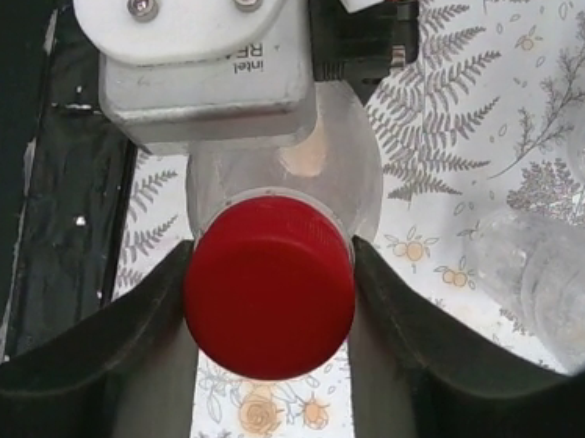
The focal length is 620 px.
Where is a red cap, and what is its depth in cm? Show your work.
Pixel: (271, 291)
Edges: (269, 197), (269, 379)
Size in the image = 379 − 197 = 182 px
Actual size ≈ 3.6 cm
Depth = focal length × actual size ÷ size in the image = 620 × 3.6 ÷ 182 = 12.3 cm
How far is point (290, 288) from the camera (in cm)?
11.6
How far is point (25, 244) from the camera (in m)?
0.423
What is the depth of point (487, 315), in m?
0.417
